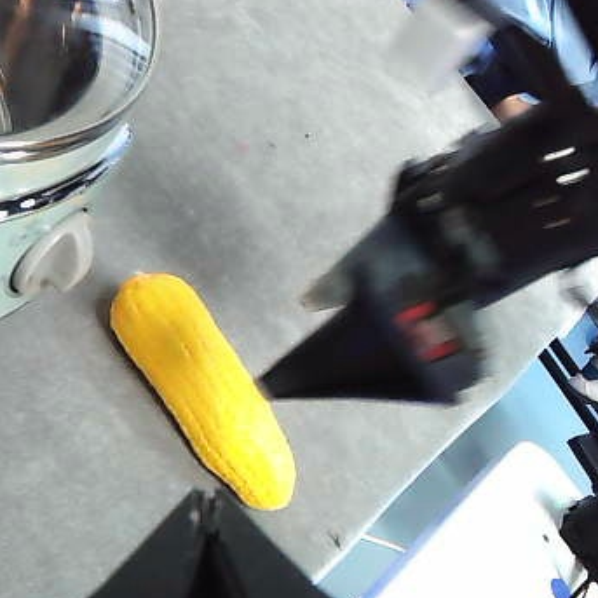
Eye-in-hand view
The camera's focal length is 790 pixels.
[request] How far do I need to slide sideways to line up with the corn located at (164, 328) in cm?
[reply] left 2.0 cm
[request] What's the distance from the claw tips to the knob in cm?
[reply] 19.5 cm
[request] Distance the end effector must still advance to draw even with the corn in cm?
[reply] 25.1 cm
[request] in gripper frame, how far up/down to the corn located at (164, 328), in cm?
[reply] down 5.0 cm
